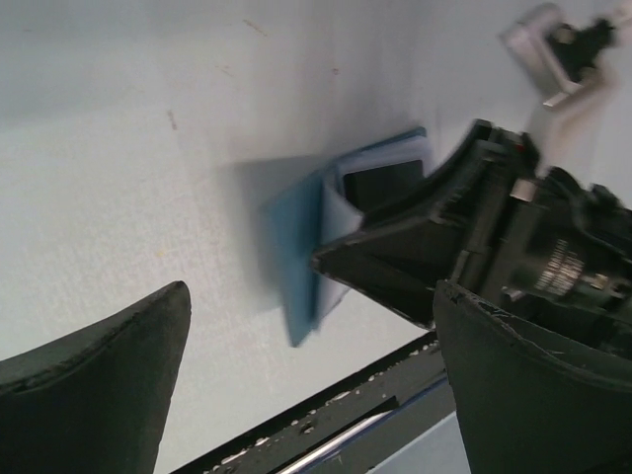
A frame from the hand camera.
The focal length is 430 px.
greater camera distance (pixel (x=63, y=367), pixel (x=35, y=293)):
Pixel (x=35, y=293)
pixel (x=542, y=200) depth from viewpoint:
7 in
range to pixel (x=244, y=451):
13 in
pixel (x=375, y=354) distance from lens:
15 in
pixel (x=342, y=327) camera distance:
14 in
